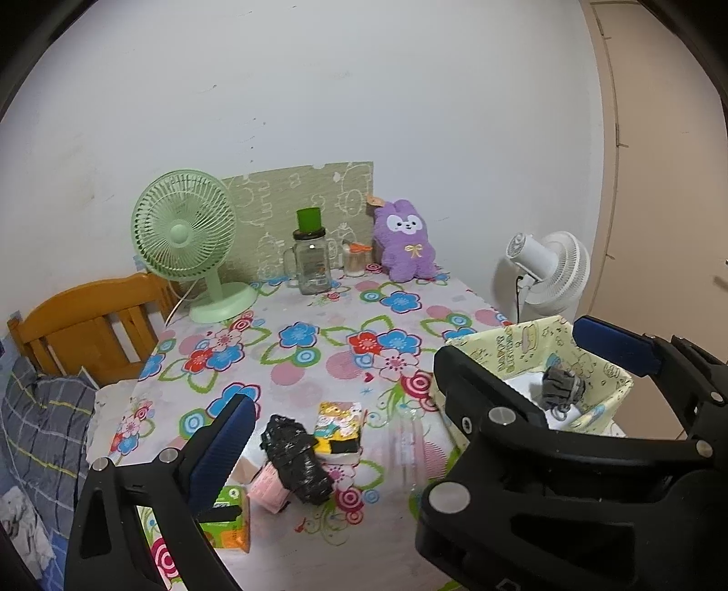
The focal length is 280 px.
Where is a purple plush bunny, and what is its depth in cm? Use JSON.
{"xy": [400, 230], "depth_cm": 64.0}
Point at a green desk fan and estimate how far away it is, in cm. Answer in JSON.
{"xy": [183, 218], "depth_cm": 38.0}
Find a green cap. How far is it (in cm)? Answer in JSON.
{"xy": [309, 218], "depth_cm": 54.6}
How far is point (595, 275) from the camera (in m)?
0.958
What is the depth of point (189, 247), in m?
0.411
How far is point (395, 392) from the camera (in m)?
0.363
